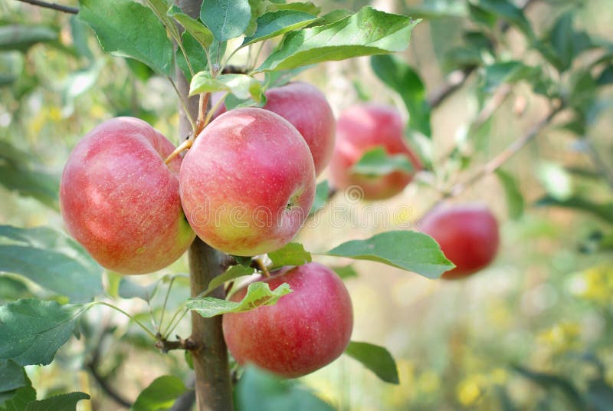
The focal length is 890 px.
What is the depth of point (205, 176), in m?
0.412
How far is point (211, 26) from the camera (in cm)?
43.0
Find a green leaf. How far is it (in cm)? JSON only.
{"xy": [342, 39], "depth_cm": 40.7}
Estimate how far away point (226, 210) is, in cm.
41.5
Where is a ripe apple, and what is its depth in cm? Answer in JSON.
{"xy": [126, 197], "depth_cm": 42.6}
